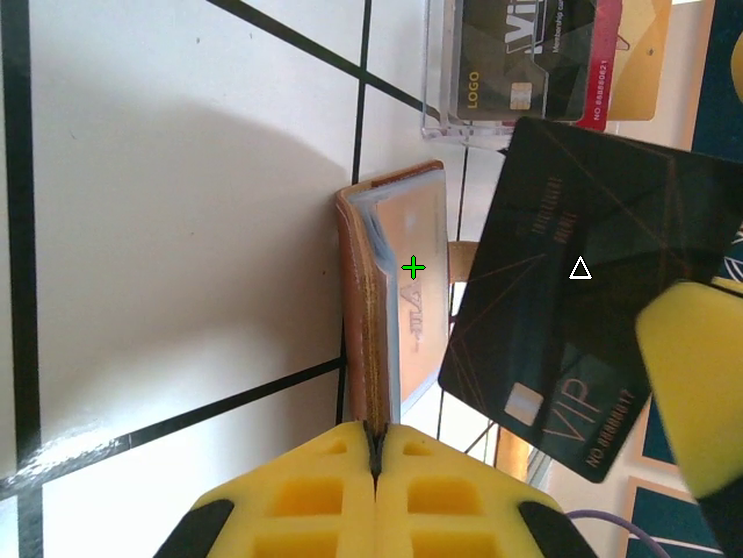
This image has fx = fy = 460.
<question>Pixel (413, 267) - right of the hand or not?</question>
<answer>Yes.</answer>
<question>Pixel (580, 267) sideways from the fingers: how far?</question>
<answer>Right by 5.1 cm.</answer>
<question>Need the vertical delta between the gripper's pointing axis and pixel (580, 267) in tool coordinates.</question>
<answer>Up by 2.5 cm.</answer>
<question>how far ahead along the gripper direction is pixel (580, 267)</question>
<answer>About 3.5 cm.</answer>
